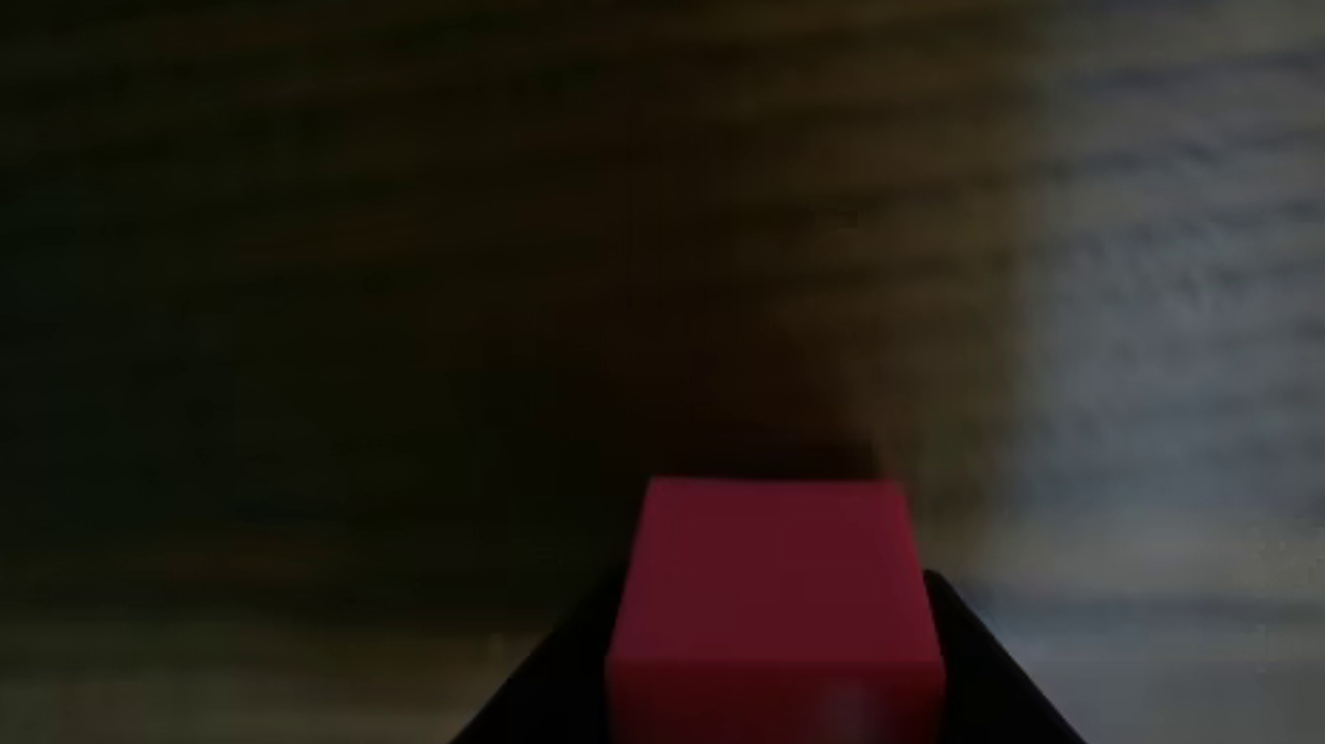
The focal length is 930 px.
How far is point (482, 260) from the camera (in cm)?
8.9
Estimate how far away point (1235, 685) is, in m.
0.111
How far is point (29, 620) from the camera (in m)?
0.101
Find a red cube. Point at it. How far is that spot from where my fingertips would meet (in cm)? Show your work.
Where the fingertips would meet: pixel (762, 623), depth ≈ 9.6 cm
Red cube: pixel (776, 668), depth ≈ 6.6 cm
Ahead = object depth - fingertip depth = 6.6 - 9.6 = -3.0 cm
Right of the fingertips ≈ 0.1 cm
Down from the fingertips ≈ -0.8 cm
Straight-line distance = sqrt(ahead^2 + right^2 + down^2) = sqrt((-3.0)^2 + 0.1^2 + (-0.8)^2) = 3.1 cm
